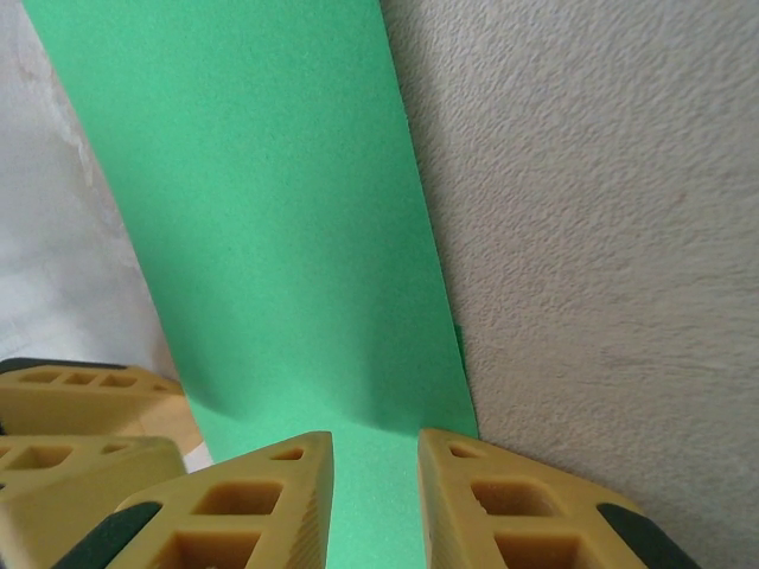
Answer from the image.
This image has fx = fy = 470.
Input: What's the distance to the green sheet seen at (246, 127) from the camera position?
Output: 8.9 centimetres.
Input: Work out whether, in its camera frame, the gripper shifts up or down to point straight at the green sheet.
Output: Up.
Input: L/R offset to the green sheet from the tips?
Output: Left by 2.6 centimetres.
